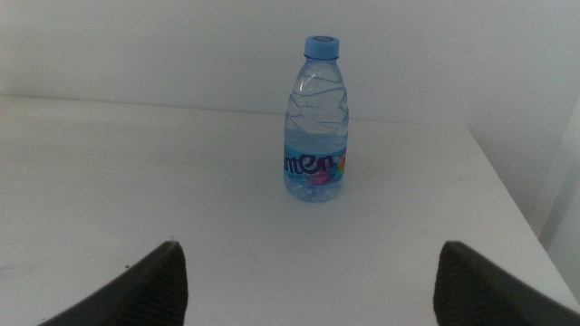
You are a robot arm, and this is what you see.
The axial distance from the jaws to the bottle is 28.3 centimeters.
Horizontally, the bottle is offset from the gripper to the right.
